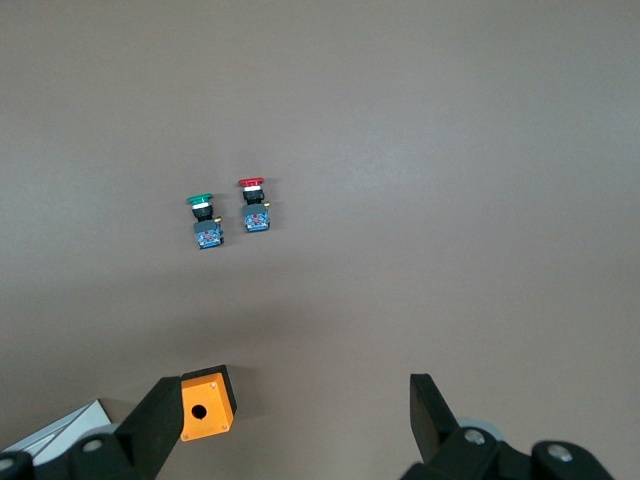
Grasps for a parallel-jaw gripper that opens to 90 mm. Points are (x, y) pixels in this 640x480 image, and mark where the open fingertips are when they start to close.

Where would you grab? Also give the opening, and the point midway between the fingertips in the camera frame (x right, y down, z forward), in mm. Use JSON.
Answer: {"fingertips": [[238, 207], [276, 201]], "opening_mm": 58, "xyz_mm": [-99, -56, 588]}

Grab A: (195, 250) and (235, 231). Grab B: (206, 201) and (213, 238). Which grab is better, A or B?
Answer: A

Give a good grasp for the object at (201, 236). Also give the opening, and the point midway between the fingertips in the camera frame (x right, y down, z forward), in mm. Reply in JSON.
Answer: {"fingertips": [[191, 223], [228, 216]], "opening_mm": 58, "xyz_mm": [-171, -33, 588]}

